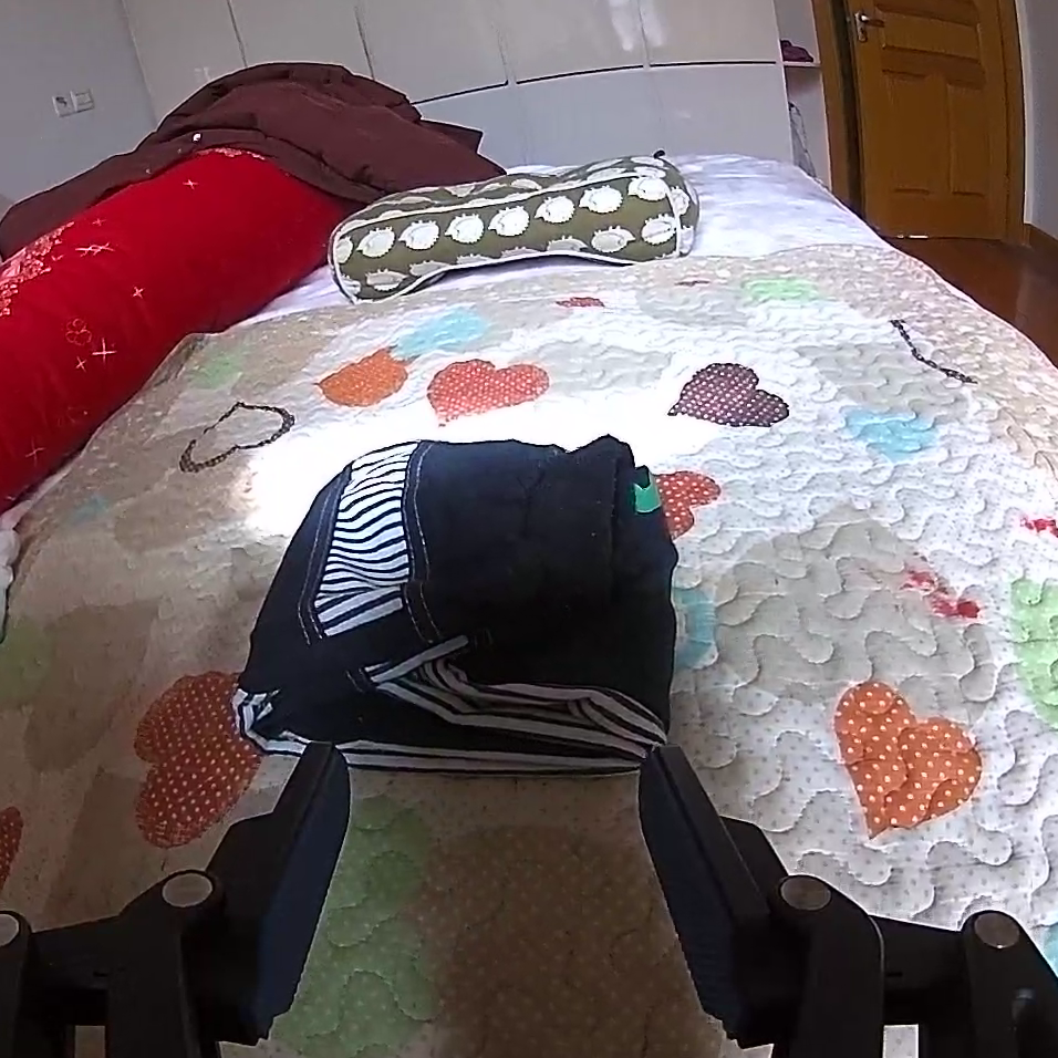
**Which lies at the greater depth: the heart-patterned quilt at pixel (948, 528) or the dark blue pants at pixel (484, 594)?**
The heart-patterned quilt.

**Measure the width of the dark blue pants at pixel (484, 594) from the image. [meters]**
0.162 meters.

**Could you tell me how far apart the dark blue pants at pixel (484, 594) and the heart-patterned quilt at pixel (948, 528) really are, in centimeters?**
22.3 centimeters.

